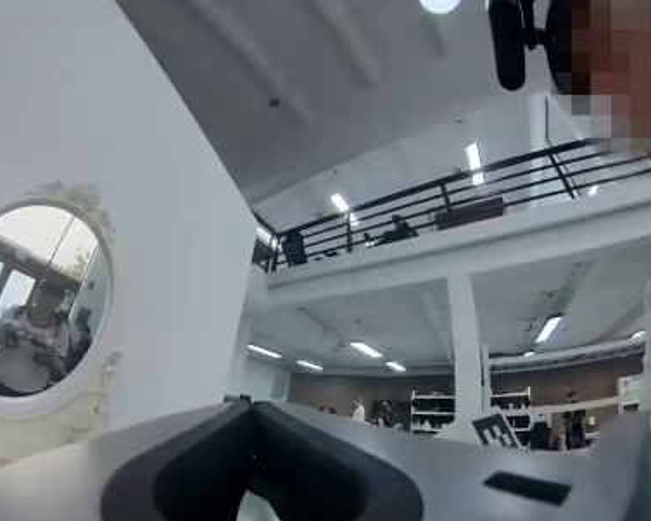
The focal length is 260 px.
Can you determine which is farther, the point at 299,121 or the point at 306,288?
the point at 299,121

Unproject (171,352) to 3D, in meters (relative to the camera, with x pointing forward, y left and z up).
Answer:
(0.748, 0.515, -0.323)

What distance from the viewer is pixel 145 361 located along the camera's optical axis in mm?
647

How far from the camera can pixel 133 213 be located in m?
0.71

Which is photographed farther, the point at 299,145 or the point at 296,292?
the point at 299,145

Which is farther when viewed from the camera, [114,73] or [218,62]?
[218,62]

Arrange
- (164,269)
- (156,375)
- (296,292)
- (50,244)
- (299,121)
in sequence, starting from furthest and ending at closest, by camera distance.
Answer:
(299,121), (296,292), (164,269), (156,375), (50,244)

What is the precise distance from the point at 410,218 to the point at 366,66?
9.632 ft

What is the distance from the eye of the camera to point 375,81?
4380 mm

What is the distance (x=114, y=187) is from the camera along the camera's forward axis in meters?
0.66

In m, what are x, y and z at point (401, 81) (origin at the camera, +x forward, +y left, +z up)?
(4.316, -1.501, 3.168)

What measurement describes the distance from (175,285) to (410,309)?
3702 mm

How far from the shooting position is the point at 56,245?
46.9 cm

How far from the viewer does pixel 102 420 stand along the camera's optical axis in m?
0.46

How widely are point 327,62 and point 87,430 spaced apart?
5487 millimetres

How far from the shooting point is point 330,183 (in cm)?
597.1

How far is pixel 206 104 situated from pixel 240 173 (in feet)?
5.63

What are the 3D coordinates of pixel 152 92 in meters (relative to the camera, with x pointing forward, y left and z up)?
(0.888, 0.724, 0.792)

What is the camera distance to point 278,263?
424.7 centimetres

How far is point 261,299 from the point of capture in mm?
3527

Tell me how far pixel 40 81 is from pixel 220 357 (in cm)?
126.1

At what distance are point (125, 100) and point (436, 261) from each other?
282.9 centimetres

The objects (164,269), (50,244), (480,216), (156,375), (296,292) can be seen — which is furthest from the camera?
(296,292)
